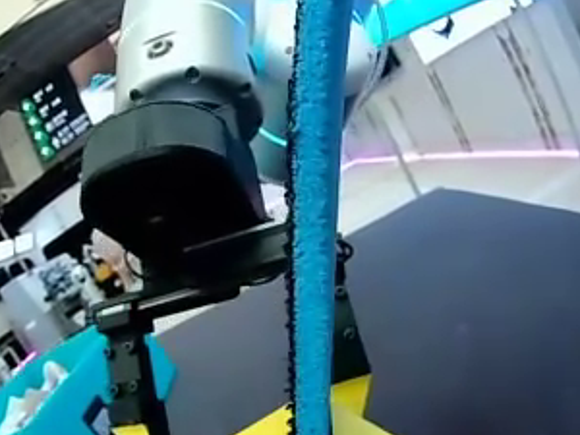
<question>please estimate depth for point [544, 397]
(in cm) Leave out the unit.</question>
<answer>22.9</answer>
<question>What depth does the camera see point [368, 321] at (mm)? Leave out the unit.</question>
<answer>490</answer>
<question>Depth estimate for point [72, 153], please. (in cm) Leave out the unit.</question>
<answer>633.0</answer>
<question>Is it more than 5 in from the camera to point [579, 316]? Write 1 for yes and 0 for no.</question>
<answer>1</answer>
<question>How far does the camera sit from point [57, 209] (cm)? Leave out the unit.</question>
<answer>641.6</answer>
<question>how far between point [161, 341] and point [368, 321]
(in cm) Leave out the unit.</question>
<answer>57.6</answer>
